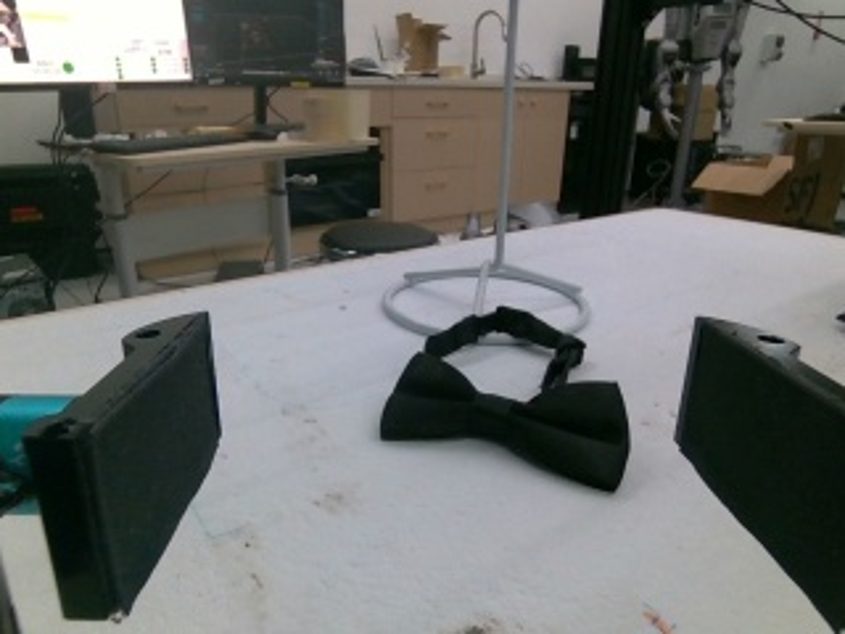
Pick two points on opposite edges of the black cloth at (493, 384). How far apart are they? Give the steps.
Physical span ≈ 9.3 cm
Edges: (407, 365), (624, 414)
Apparent span = √((624 - 407)² + (414 - 365)²) = 222 px
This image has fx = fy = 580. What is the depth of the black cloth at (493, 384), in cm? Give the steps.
Distance = focal length × physical span / apparent span = 580 × 9.3 / 222 = 24.3 cm
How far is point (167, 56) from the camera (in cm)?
161.2
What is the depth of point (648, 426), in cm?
25.0
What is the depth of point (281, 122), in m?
2.026
